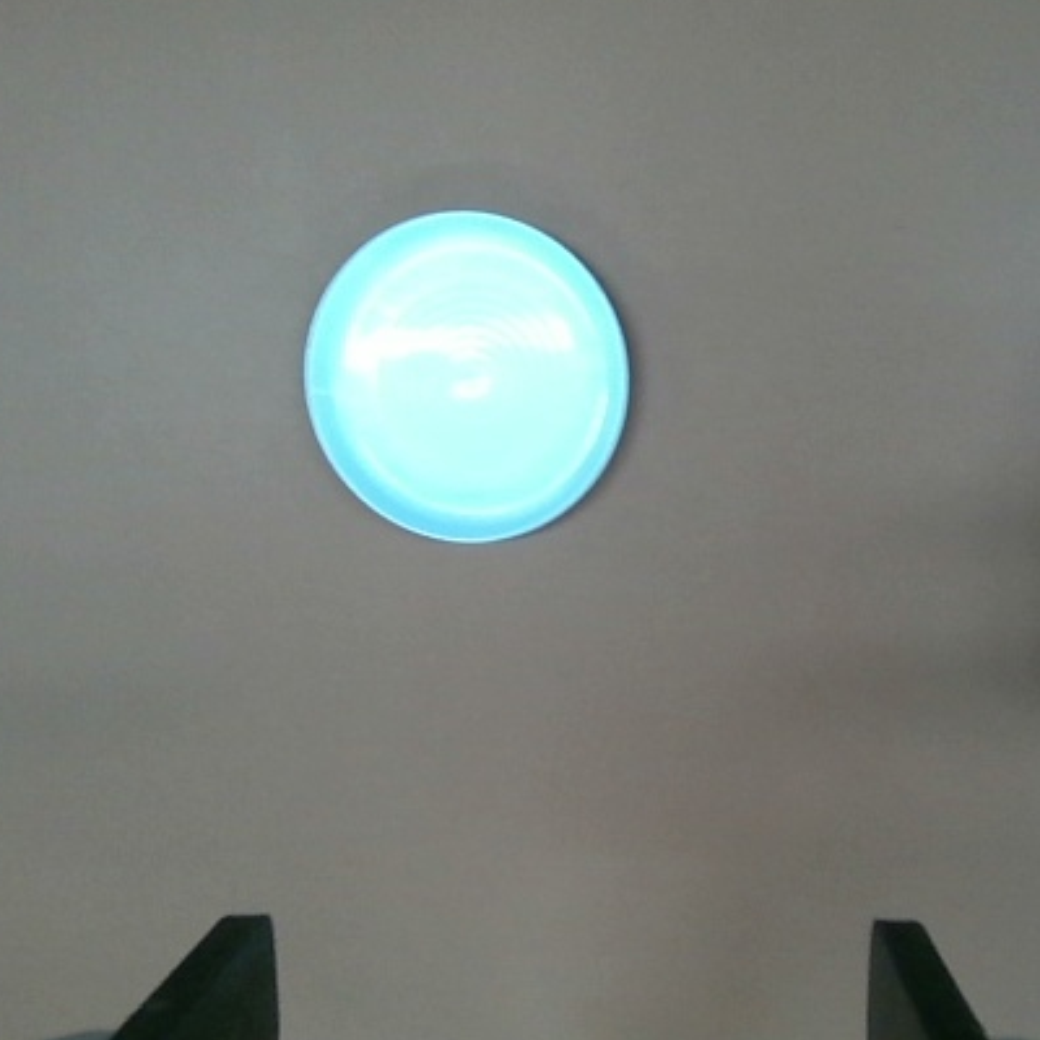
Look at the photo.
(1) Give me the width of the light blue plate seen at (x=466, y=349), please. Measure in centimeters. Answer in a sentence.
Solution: In reality, the light blue plate seen at (x=466, y=349) is 18.7 centimeters wide.
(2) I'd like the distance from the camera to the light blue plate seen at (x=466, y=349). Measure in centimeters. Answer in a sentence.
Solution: The depth of the light blue plate seen at (x=466, y=349) is 58.4 centimeters.
